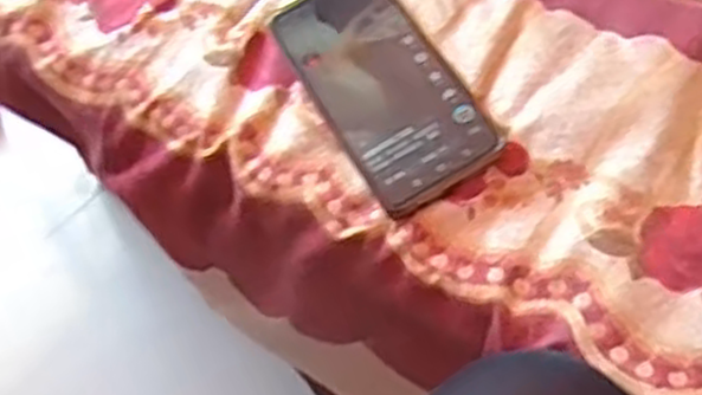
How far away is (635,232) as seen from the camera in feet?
1.53

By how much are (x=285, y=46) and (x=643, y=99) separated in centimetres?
21.4

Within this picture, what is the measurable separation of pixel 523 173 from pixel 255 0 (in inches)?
8.83

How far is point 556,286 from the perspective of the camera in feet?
1.52

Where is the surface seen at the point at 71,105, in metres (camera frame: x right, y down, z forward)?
(-0.183, -0.060, 0.613)

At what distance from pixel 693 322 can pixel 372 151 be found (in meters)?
0.19

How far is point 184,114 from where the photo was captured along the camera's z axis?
0.57 m

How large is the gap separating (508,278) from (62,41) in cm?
34.3

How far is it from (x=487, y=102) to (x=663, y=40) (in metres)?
0.11

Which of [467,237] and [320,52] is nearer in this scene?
[467,237]

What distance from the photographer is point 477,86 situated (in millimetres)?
527

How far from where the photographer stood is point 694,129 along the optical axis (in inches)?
19.41

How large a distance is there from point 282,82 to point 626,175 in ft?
0.71

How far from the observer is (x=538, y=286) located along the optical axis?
18.36 inches

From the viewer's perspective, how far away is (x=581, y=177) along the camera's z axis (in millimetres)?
487

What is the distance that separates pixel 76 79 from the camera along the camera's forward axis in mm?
608

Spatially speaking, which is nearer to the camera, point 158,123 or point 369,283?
point 369,283

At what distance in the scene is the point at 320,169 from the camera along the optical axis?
20.62 inches

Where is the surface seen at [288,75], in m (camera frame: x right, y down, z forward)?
(-0.039, -0.075, 0.566)

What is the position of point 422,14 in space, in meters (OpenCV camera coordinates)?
(0.044, -0.113, 0.561)

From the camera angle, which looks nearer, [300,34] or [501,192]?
[501,192]
